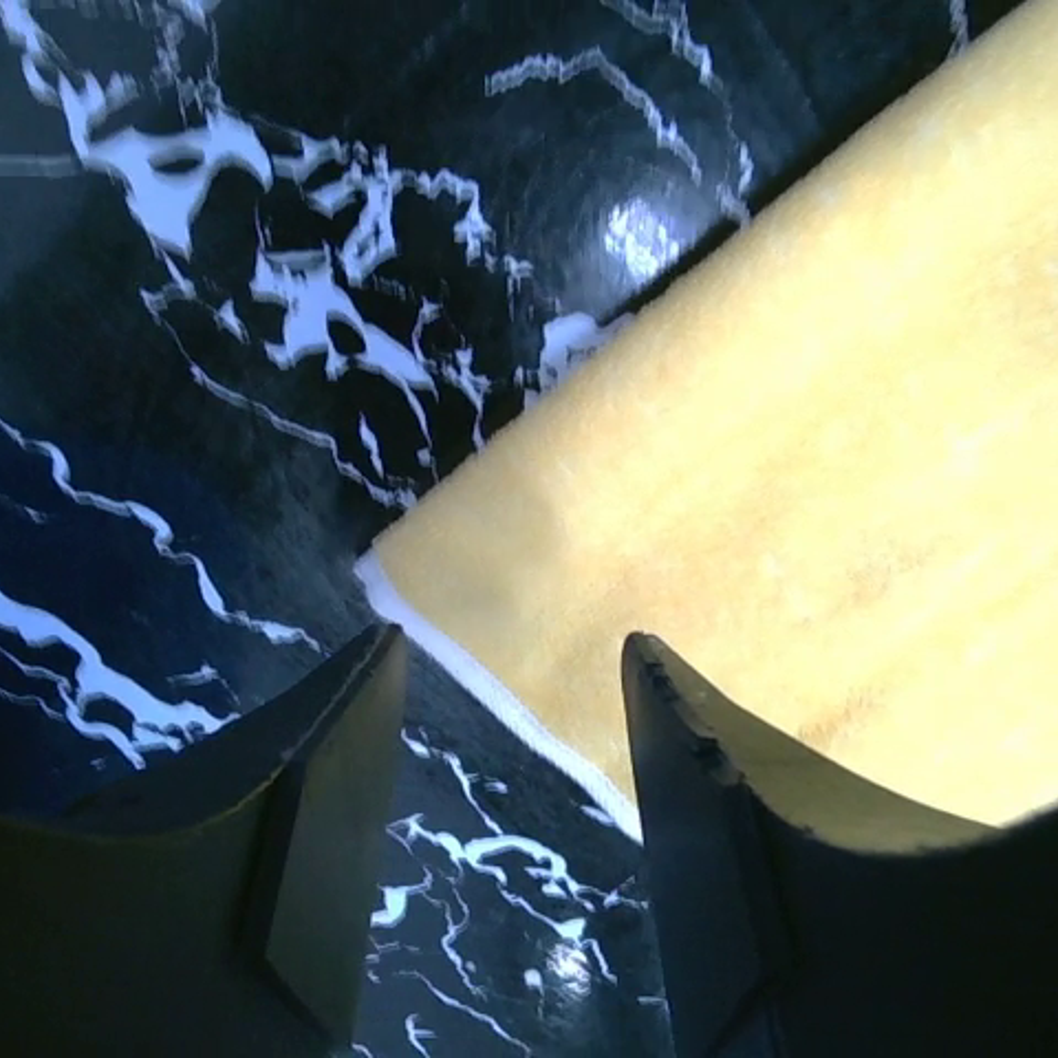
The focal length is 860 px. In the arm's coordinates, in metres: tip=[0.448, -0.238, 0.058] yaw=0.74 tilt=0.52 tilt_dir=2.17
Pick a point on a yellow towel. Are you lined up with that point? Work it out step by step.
Yellow towel: pixel (895, 463)
Where the gripper would land: (501, 572)
Gap right in the picture ≈ 0.082 m
Gap up in the picture ≈ 0.024 m
Picture right, in the arm's axes = (cos(yaw), sin(yaw)) = (cos(0.74), sin(0.74)) = (0.738, 0.674)
Picture up, in the arm's axes = (-sin(yaw), cos(yaw)) = (-0.674, 0.738)
Move = gap right * picture right + gap up * picture up = 0.082 * (0.738, 0.674) + 0.024 * (-0.674, 0.738) = (0.044, 0.073) m
New position = tip + move = (0.448, -0.238) + (0.044, 0.073) = (0.492, -0.165) m
Length of the move = sqrt(0.044^2 + 0.073^2) = 0.085 m
Lined up (within 0.02 m)? 0.085 >= 0.02, so no
